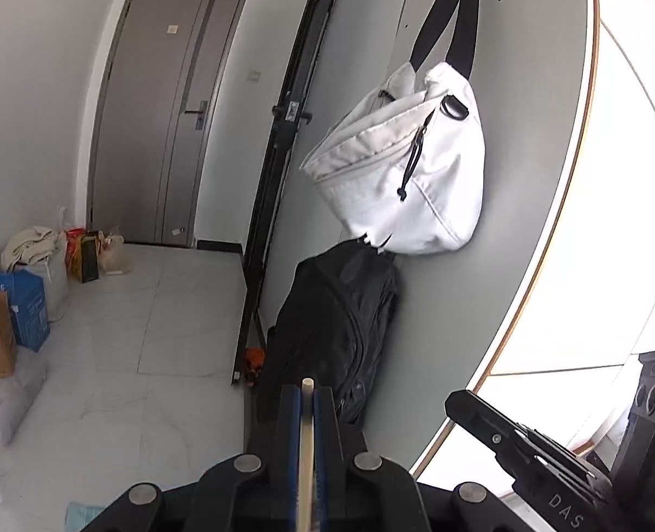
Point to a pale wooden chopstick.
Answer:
(305,488)

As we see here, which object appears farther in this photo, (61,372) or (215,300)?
(215,300)

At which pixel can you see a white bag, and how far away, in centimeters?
[403, 161], 34.5 centimeters

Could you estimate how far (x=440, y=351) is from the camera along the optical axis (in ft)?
1.477

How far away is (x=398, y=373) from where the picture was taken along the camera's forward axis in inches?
20.94

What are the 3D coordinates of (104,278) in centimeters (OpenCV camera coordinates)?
(-126.8, 2.9, 162.6)

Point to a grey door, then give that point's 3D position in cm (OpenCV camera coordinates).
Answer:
(168, 123), at (-105.9, -102.6, 199.4)

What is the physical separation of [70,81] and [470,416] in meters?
2.281

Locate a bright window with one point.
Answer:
[648,216]

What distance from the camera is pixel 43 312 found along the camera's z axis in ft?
3.285

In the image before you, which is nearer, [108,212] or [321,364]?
[321,364]

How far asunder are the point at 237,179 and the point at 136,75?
110.1 cm

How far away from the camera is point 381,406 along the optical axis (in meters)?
0.559

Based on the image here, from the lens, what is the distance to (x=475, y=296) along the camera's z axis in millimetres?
407

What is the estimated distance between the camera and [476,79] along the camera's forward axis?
1.382ft

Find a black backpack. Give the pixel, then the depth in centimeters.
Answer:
(332, 325), 49.9 centimeters

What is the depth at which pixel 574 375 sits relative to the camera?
1.780 ft

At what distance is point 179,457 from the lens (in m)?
0.810

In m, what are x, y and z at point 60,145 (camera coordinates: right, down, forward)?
(-1.546, -0.802, 1.445)

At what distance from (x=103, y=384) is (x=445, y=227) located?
46.81 inches

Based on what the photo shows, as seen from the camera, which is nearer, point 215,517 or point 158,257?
point 215,517

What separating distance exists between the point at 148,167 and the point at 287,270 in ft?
5.086
